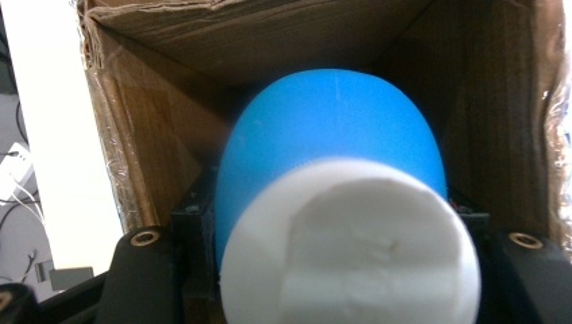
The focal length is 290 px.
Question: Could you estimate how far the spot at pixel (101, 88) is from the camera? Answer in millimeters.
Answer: That's 66mm.

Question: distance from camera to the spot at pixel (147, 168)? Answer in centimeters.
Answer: Around 7.8cm.

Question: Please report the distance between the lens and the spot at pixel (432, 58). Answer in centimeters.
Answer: I'd estimate 10.2cm.

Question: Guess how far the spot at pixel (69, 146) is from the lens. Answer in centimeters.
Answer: I'd estimate 26.6cm.

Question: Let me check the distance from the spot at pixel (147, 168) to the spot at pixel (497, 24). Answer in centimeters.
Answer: Roughly 9.4cm.

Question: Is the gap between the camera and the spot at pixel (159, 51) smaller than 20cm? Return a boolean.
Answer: true

